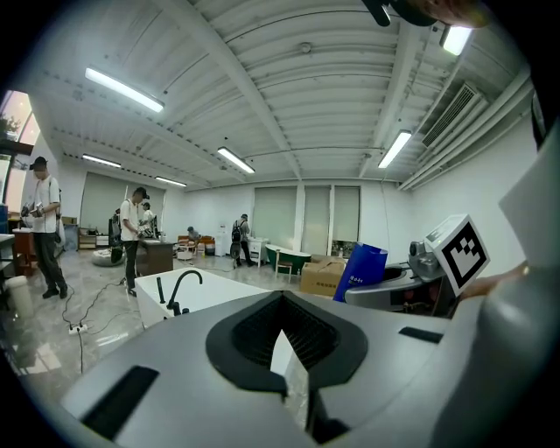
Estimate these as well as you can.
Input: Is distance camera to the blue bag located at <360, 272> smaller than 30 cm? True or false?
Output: True.
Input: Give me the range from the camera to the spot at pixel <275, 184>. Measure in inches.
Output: The spot at pixel <275, 184> has a depth from the camera of 172.0 in.
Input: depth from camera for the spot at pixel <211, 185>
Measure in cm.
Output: In camera coordinates, the spot at pixel <211, 185> has a depth of 506.4 cm.
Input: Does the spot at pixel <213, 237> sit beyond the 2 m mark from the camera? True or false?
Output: True.
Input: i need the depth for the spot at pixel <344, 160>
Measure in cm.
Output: From the lens, the spot at pixel <344, 160> is about 296.1 cm away.
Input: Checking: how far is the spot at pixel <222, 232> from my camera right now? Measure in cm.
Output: The distance between the lens and the spot at pixel <222, 232> is 475.9 cm.
